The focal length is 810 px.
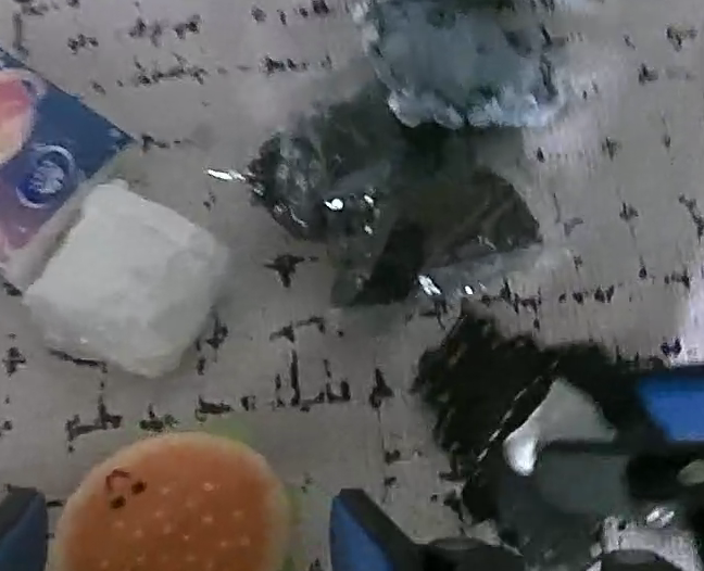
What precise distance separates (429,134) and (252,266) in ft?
0.20

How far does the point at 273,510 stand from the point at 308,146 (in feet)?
0.30

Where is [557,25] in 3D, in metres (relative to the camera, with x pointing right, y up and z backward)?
(0.071, 0.086, -0.255)

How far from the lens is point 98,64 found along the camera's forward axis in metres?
0.24

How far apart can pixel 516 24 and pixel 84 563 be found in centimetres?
19.6

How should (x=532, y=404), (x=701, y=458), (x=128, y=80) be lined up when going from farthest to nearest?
1. (x=128, y=80)
2. (x=532, y=404)
3. (x=701, y=458)

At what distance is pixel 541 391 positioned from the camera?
0.641 feet

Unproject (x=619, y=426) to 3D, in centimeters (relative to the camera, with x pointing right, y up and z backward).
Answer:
(6.5, -3.2, -18.5)

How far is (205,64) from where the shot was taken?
0.24 m

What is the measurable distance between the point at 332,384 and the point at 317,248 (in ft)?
0.13

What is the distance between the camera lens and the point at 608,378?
19.2 centimetres

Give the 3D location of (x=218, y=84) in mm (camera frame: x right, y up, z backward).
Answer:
(-40, 63, -243)

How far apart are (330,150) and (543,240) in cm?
6.6

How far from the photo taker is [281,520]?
179 millimetres

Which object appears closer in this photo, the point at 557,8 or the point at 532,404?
the point at 532,404

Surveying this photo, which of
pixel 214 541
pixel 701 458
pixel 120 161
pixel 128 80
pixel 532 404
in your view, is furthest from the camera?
pixel 128 80

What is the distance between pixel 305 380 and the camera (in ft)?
0.70

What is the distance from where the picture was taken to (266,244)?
226mm

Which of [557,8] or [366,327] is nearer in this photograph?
[366,327]

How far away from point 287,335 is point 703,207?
0.13m

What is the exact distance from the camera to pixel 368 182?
0.20 metres

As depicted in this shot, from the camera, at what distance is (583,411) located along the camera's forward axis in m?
0.19

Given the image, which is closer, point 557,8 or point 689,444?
point 689,444
